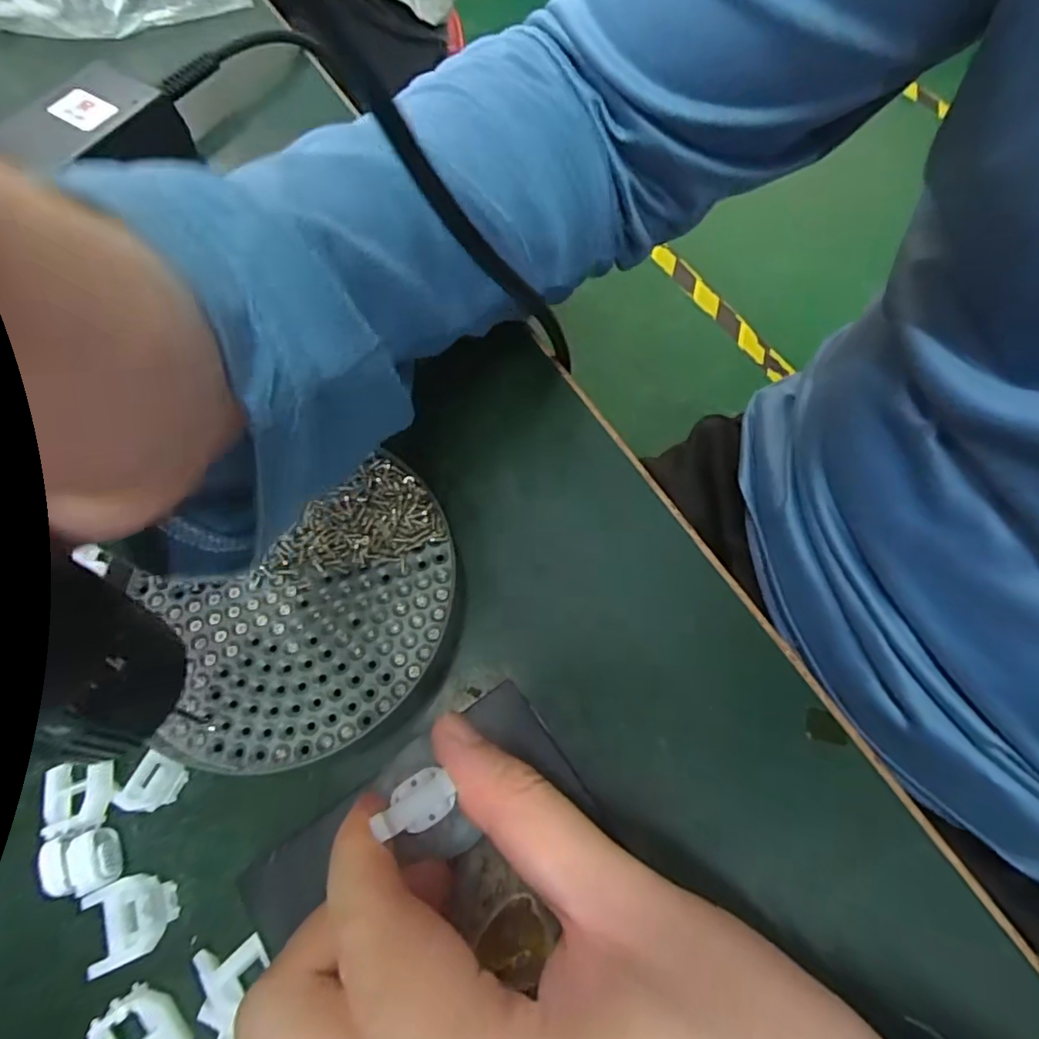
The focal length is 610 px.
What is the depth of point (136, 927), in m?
0.169
